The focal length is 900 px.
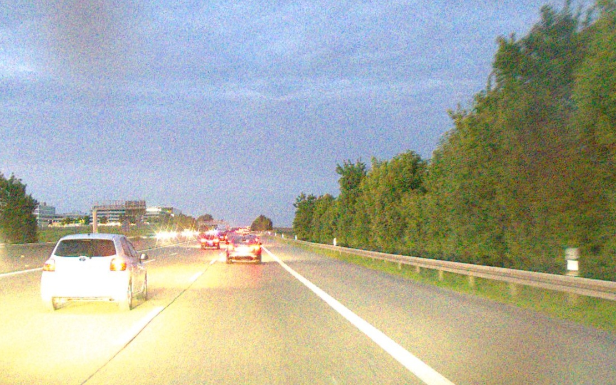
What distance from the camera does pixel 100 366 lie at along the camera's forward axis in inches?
406

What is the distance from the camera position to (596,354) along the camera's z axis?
11882 millimetres

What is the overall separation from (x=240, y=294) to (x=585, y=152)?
44.7 feet

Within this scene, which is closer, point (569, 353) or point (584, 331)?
point (569, 353)

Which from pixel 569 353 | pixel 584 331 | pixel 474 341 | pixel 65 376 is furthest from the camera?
pixel 584 331

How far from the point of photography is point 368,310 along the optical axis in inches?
725

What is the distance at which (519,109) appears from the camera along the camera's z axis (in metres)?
30.5

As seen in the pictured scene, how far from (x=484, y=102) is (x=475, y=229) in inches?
191

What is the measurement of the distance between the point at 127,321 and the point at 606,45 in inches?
645

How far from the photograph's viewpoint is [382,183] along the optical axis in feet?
186

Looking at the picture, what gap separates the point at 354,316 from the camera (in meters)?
17.2

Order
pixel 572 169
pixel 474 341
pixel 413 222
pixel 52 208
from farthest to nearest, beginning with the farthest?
pixel 413 222 > pixel 572 169 > pixel 52 208 > pixel 474 341

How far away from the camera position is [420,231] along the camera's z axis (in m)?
48.0

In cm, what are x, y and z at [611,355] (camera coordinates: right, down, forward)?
(397, 204, 1184)

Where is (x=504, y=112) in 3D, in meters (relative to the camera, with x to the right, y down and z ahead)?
(6.74, -2.59, 31.24)

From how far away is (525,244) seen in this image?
28503mm

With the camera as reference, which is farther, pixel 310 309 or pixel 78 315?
pixel 310 309

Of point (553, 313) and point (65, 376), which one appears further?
point (553, 313)

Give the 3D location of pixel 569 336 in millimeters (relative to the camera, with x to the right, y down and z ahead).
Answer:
(4050, 2132, 13987)

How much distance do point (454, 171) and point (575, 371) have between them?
28.6 m

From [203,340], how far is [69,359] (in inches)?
105

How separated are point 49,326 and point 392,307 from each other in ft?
24.9

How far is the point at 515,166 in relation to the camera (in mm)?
30663
